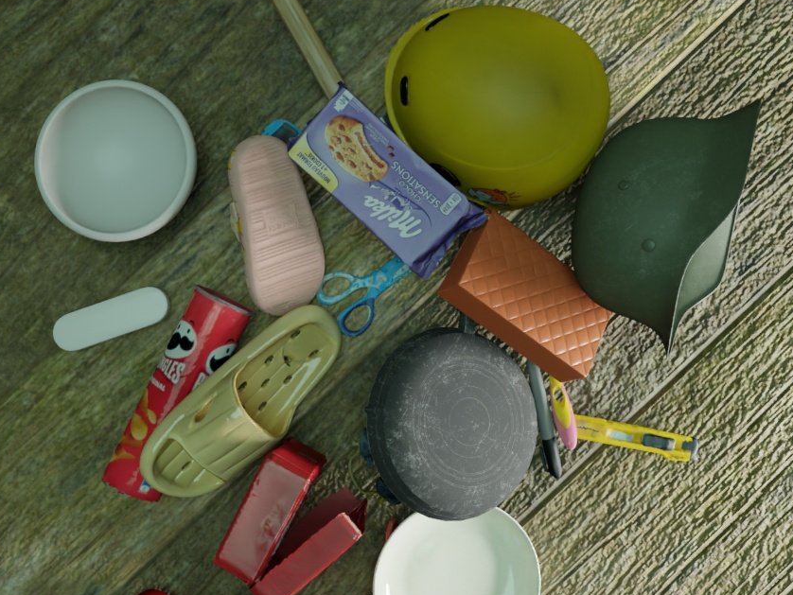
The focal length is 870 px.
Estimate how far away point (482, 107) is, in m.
0.816
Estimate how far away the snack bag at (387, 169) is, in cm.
90.2
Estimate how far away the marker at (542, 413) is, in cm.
95.5
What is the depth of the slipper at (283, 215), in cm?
95.0
